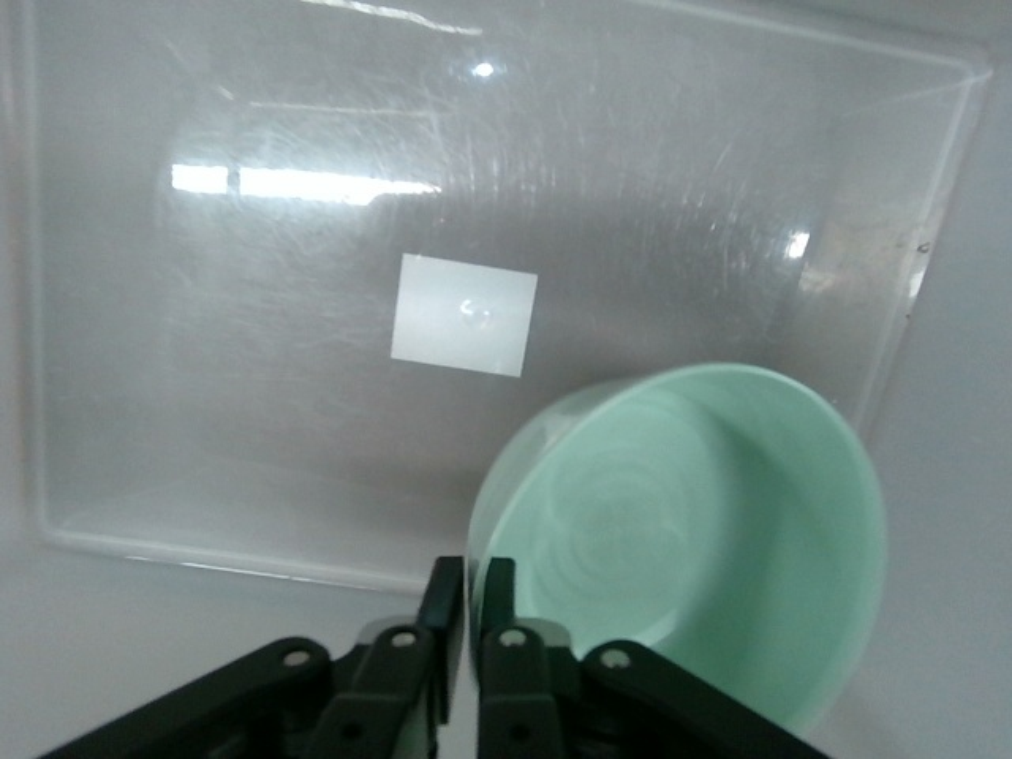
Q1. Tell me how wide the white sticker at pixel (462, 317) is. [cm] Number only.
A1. 4.5

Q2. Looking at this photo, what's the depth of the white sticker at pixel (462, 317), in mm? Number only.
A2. 209

